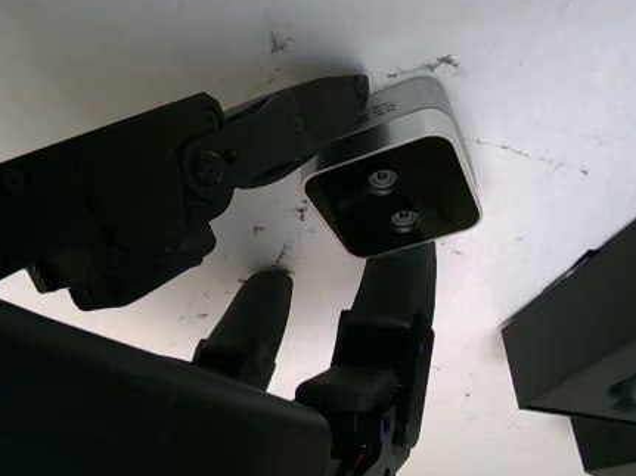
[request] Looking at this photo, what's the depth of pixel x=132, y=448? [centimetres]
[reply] It's 6.2 centimetres away.
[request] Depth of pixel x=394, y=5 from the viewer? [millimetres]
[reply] Estimated at 139 millimetres.
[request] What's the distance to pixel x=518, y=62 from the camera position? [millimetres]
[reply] The depth is 151 millimetres.
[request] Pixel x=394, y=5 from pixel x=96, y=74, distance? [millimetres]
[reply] About 79 millimetres, straight-line.
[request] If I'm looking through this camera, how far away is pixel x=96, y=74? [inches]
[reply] About 6.0 inches.
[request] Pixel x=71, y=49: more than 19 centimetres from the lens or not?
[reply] No.
